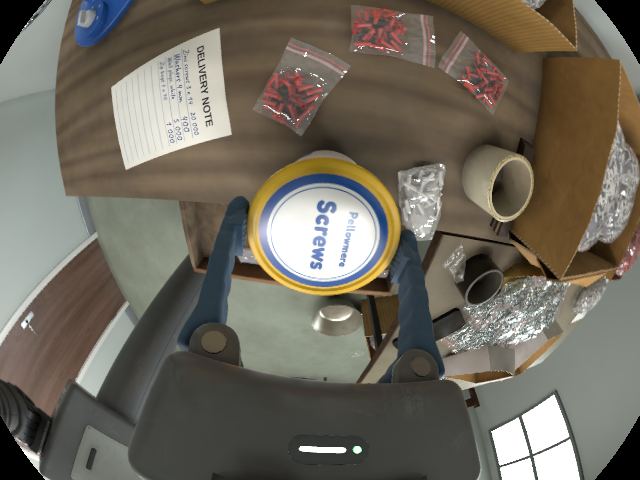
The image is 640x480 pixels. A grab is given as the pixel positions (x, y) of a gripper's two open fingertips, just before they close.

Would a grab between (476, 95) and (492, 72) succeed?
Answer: No

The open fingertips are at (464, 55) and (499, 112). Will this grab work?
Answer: Yes

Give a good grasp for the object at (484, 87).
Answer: [[461, 57], [500, 104]]

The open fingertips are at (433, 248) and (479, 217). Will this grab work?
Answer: No

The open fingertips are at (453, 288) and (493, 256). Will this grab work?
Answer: Yes

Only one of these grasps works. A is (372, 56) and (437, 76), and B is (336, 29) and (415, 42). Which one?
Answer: B

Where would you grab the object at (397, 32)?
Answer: [[343, 24], [412, 39]]

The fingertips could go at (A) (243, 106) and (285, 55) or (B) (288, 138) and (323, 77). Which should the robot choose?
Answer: B

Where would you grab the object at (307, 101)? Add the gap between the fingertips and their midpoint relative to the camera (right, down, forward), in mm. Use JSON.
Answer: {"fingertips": [[261, 79], [320, 119]], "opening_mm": 83, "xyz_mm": [-32, -156, 205]}

